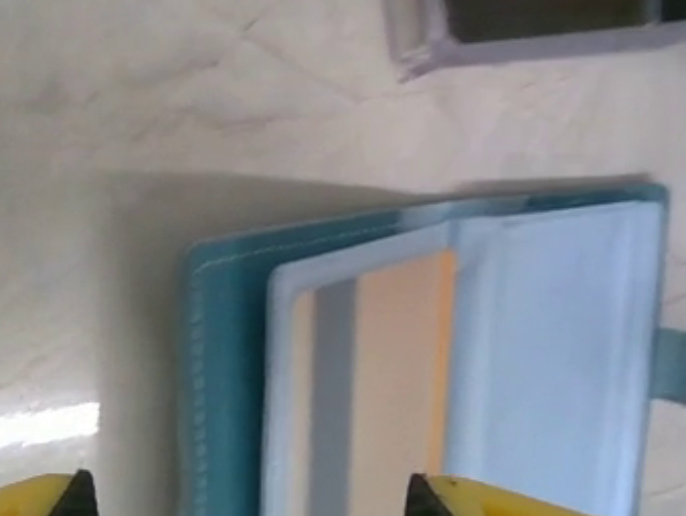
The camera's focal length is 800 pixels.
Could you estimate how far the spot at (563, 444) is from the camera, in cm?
22.7 centimeters.
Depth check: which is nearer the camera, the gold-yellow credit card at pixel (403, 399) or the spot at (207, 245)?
That's the spot at (207, 245).
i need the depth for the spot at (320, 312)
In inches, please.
5.7 inches or so.
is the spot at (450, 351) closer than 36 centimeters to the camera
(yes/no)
yes
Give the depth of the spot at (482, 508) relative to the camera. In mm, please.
Maybe 82 millimeters.
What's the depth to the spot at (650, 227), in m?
Approximately 0.226 meters.
